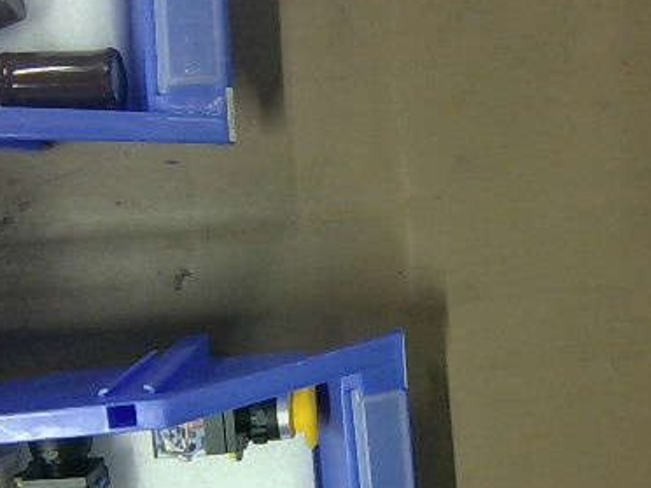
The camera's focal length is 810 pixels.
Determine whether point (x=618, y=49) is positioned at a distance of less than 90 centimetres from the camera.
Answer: yes
